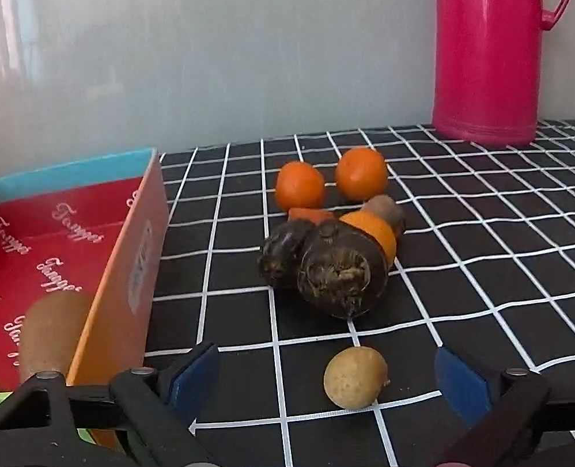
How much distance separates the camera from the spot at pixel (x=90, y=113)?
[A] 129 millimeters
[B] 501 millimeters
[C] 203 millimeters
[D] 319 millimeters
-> B
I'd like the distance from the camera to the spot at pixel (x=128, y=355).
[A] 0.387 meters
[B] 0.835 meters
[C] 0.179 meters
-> C
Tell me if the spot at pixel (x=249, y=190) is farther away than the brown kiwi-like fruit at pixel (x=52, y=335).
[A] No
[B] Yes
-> B
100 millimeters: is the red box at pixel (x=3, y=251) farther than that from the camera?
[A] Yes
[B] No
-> A
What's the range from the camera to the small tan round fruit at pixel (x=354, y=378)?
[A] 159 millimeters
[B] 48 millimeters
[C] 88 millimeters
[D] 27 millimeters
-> A
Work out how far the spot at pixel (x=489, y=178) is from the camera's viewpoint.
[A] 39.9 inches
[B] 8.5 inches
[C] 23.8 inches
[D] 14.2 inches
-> D
